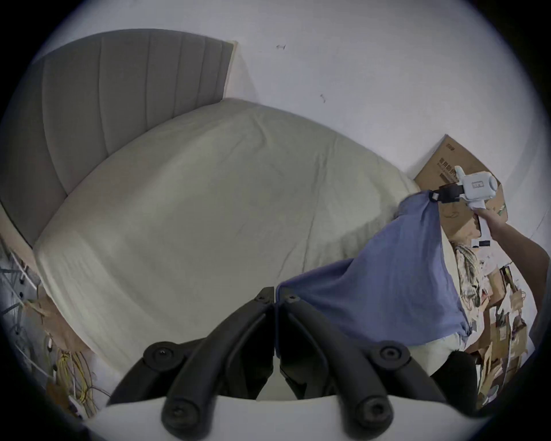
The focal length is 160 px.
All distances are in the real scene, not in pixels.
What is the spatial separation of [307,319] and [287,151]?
0.472 meters

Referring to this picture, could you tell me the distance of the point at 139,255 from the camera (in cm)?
17.7

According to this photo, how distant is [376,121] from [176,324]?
1.242 meters

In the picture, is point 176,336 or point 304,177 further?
point 304,177

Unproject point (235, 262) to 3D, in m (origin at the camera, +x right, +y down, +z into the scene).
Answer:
(-0.056, 0.057, 0.218)

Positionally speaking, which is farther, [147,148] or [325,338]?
[147,148]

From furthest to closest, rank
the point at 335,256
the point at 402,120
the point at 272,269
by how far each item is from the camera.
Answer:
the point at 402,120
the point at 335,256
the point at 272,269

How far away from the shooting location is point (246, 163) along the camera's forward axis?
14.31 inches

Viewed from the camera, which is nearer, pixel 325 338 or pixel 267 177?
pixel 325 338

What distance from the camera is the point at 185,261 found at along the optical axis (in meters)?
0.196

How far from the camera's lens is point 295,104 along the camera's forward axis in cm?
82.2

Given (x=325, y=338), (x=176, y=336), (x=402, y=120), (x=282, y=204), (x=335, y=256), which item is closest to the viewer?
(x=325, y=338)

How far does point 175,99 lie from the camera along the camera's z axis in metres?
0.422

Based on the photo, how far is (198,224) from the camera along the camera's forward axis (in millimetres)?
235

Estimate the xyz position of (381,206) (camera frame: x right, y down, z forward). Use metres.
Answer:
(0.331, -0.046, 0.443)

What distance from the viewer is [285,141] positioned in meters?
0.510

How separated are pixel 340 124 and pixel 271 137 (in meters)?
0.642

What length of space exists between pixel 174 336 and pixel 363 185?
59.5 cm

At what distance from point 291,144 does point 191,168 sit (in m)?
0.334

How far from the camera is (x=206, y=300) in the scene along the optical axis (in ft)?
0.575

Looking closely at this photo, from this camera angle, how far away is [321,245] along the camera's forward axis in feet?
0.914

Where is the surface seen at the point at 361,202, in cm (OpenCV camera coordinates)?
(23.7, -5.2, 41.1)

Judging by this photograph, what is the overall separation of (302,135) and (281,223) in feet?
1.608
